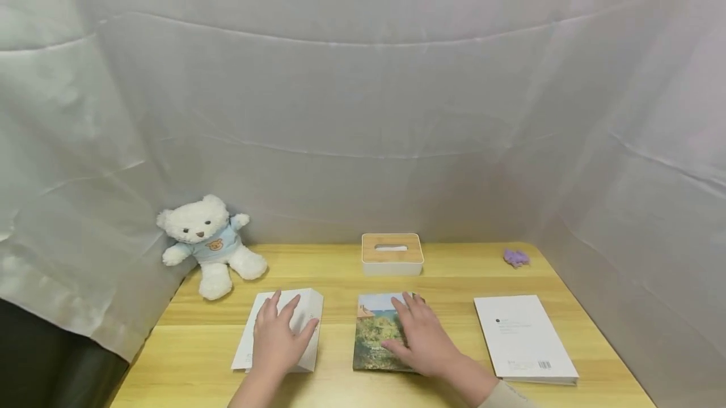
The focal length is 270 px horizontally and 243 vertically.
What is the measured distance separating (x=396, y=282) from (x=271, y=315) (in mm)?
335

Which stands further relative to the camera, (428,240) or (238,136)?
(428,240)

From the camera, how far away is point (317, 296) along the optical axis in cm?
65.7

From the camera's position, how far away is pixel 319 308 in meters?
0.644

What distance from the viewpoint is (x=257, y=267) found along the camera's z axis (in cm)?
71.9

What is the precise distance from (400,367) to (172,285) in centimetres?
59.2

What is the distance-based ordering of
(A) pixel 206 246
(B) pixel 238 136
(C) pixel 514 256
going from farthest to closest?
(C) pixel 514 256 → (A) pixel 206 246 → (B) pixel 238 136

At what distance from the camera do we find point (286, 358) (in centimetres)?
45.1

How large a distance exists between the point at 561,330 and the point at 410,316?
380 mm

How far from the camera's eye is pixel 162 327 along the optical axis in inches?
24.09

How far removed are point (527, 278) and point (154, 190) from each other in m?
0.953

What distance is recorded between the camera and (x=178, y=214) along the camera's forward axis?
644mm

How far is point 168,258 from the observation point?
0.652 metres

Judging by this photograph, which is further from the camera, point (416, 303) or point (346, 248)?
point (346, 248)

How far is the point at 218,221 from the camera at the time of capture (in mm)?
692

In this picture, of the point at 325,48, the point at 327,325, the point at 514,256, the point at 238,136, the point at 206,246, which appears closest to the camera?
the point at 325,48

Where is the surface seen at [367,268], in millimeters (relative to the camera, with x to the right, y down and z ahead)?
(14, 192, 727)

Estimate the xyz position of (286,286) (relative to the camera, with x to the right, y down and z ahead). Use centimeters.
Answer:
(-20.1, 24.1, 71.8)

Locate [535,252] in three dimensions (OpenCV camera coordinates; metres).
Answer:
(0.526, 0.162, 0.818)

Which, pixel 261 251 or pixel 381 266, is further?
pixel 261 251

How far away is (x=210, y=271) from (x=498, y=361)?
0.704m

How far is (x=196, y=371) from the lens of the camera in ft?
1.802

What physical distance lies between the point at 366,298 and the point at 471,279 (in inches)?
11.50
